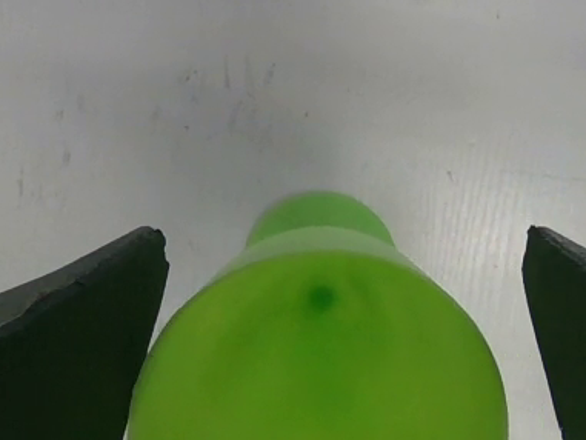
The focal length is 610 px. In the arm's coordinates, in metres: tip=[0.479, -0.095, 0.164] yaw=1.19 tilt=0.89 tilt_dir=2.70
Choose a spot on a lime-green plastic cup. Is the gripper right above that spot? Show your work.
Lime-green plastic cup: at (322, 391)
Spot straight below the gripper: (345, 239)
Error right in the picture: about -0.006 m
Error up in the picture: about -0.028 m
Picture right, in the arm's axes = (cos(yaw), sin(yaw)) = (cos(1.19), sin(1.19)) = (0.372, 0.928)
Picture up, in the arm's axes = (-sin(yaw), cos(yaw)) = (-0.928, 0.372)
Move = error right * picture right + error up * picture up = -0.006 * (0.372, 0.928) + (-0.028) * (-0.928, 0.372) = (0.024, -0.016) m
Goal = tip + move = (0.479, -0.095) + (0.024, -0.016) = (0.503, -0.111) m
Distance to move = sqrt(0.024^2 + (-0.016)^2) = 0.029 m
Lined up (within 0.02 m)? 0.029 >= 0.02, so no
